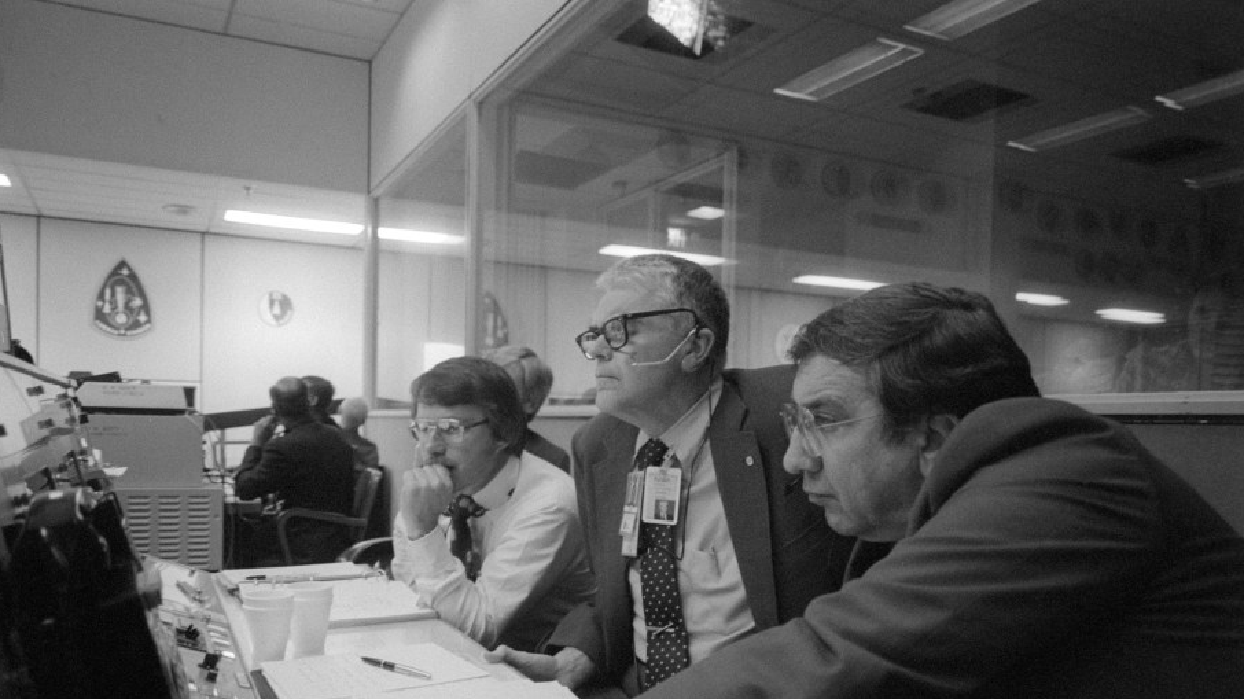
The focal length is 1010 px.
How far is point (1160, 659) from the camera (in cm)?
67.5
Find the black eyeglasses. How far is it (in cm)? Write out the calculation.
Position in the image: (621, 330)
Opposite edges: (576, 344), (695, 311)
Span in pixels = √((695 - 576)² + (344 - 311)²) = 123 px
Real span ≈ 16.5 cm
Depth = focal length × real span / span in pixels = 1010 × 16.5 / 123 = 135.5 cm
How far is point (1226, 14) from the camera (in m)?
1.284
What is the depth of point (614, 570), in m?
1.343
